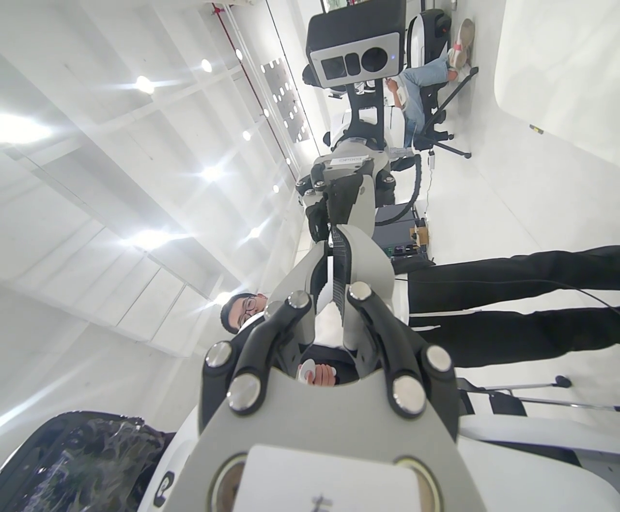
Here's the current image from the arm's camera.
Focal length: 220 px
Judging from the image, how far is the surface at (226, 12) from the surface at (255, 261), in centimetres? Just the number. 574
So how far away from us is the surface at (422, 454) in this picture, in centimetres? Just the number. 5
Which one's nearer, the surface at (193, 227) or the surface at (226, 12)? surface at (193, 227)
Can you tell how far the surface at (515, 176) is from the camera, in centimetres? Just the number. 148
